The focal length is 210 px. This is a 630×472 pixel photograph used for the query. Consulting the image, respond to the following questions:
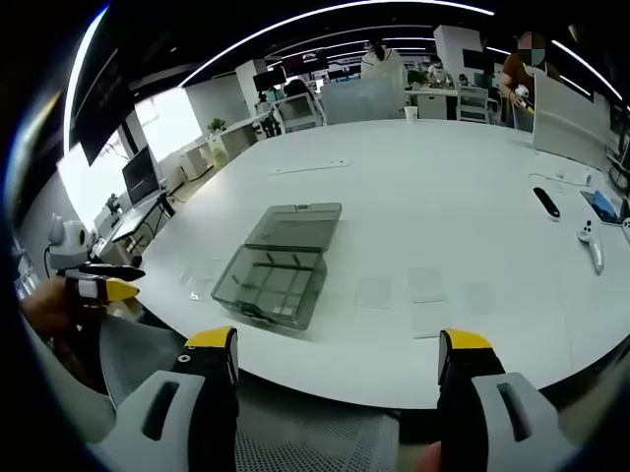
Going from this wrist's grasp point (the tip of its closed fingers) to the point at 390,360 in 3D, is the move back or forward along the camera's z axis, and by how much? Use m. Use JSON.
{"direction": "forward", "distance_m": 0.080}

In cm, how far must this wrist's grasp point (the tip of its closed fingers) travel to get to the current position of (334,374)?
13.4

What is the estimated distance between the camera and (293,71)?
2.172 m

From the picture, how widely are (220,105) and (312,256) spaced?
6.119m

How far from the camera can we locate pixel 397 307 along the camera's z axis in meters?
0.256

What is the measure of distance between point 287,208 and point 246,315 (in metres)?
0.231

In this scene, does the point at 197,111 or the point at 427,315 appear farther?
the point at 197,111

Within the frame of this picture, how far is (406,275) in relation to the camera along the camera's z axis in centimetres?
28.9

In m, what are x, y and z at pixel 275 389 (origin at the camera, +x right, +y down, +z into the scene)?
(-0.073, 0.194, 0.208)

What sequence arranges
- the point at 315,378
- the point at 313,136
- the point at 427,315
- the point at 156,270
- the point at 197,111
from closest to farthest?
the point at 315,378
the point at 427,315
the point at 156,270
the point at 313,136
the point at 197,111

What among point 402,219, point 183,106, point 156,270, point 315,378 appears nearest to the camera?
point 315,378

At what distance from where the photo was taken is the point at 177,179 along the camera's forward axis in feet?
12.089

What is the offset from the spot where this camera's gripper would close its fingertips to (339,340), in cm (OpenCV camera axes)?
(-0.2, 7.4, 11.4)

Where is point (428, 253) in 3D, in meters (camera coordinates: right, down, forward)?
(0.154, 0.022, 0.306)

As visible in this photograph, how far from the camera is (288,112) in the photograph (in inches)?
79.08

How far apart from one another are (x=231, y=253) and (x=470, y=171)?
0.633m

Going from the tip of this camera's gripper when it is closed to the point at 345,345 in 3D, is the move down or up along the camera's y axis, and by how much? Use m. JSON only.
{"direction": "down", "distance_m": 0.078}

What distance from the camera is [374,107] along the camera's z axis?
1.053m

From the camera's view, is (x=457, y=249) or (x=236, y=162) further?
(x=236, y=162)

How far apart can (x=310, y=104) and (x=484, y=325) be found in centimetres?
236.3

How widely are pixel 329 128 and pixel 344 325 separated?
1062 mm

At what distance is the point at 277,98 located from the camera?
3223 millimetres

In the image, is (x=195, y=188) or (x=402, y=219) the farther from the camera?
(x=195, y=188)

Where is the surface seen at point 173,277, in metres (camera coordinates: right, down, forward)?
(-0.402, 0.098, 0.409)

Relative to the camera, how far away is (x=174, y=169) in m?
3.542

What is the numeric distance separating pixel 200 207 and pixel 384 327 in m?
0.746

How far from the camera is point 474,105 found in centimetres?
186.1
